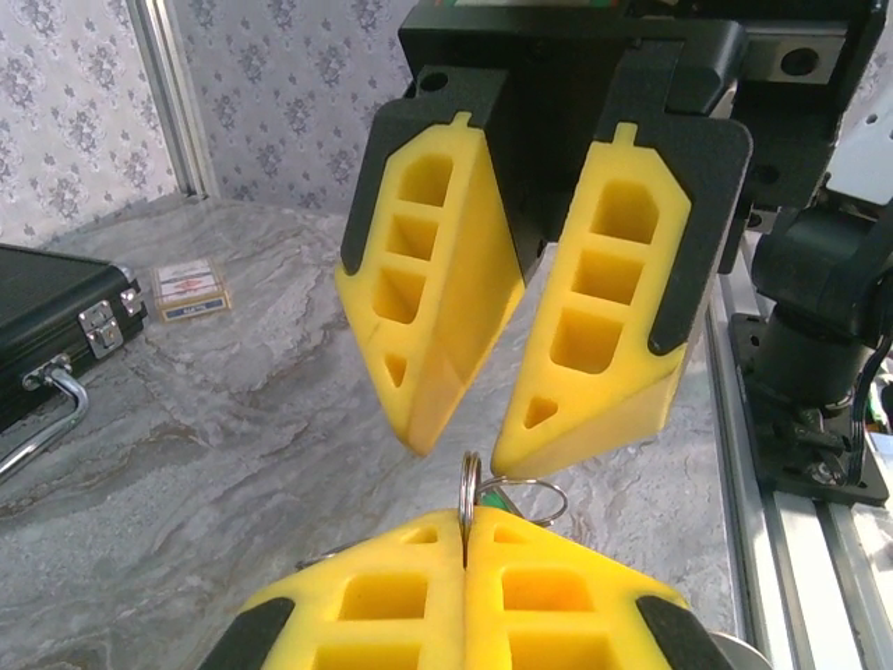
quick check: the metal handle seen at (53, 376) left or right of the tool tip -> The answer is left.
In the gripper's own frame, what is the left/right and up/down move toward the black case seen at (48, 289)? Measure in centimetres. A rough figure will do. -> In the end effector's frame, pointing the fingers straight at the black case seen at (48, 289) calls for a shift of 31cm left and 7cm down.
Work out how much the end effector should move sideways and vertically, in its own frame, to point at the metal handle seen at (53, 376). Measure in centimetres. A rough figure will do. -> It's 28cm left and 12cm down in the gripper's frame.
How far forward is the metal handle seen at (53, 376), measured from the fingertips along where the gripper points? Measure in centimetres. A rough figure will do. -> It's 26cm.
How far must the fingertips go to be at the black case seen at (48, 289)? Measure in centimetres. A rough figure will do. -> My estimate: 44cm.
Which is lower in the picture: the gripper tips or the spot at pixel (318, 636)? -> The spot at pixel (318, 636) is lower in the picture.
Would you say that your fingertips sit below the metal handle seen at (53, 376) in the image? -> Yes.
